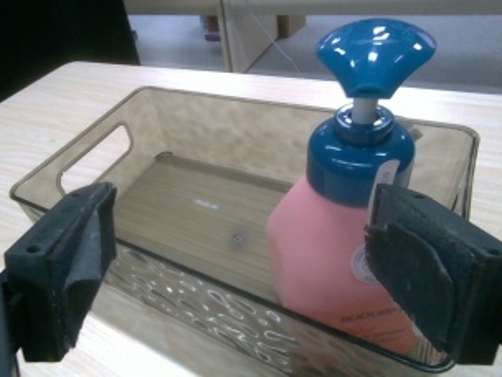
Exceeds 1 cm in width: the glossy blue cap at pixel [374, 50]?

yes

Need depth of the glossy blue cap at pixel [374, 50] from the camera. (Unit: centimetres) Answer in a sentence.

Relative to the camera, the glossy blue cap at pixel [374, 50] sits at a depth of 9.2 cm.

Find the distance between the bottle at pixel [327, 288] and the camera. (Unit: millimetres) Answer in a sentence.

Looking through the camera, the bottle at pixel [327, 288] is about 144 mm away.

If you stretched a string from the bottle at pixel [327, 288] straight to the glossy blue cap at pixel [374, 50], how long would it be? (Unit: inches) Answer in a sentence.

The distance separating the bottle at pixel [327, 288] and the glossy blue cap at pixel [374, 50] is roughly 3.7 in.

